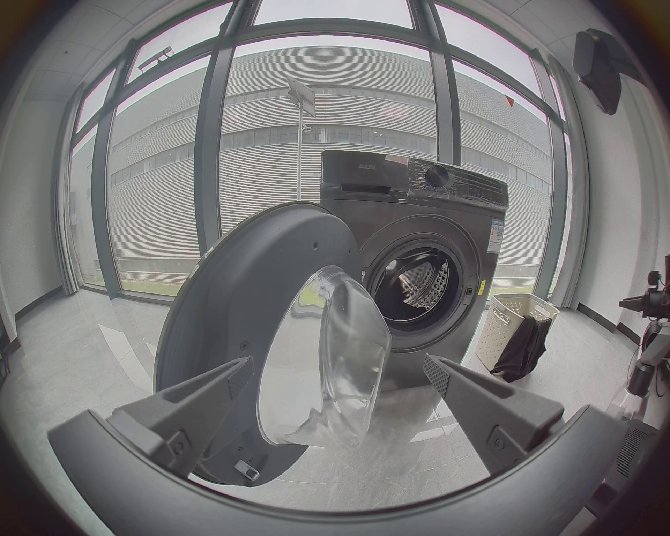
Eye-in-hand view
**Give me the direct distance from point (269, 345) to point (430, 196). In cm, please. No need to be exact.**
They're about 48 cm apart.

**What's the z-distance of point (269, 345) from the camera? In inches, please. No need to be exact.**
Roughly 6 in from the viewpoint.

